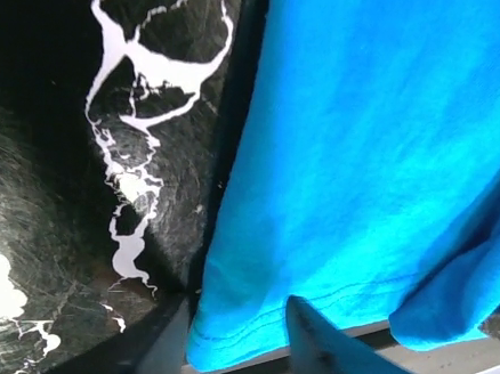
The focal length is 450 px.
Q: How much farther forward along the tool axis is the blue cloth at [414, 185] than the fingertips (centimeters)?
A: 1.9 cm.
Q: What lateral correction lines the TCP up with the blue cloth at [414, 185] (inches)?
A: It's 2.2 in right.
